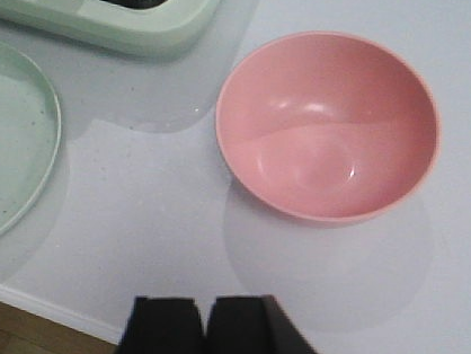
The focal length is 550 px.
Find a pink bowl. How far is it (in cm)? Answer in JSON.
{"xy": [328, 123], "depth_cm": 39.0}
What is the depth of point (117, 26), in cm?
37.6
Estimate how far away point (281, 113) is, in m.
0.396
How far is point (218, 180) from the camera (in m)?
0.393
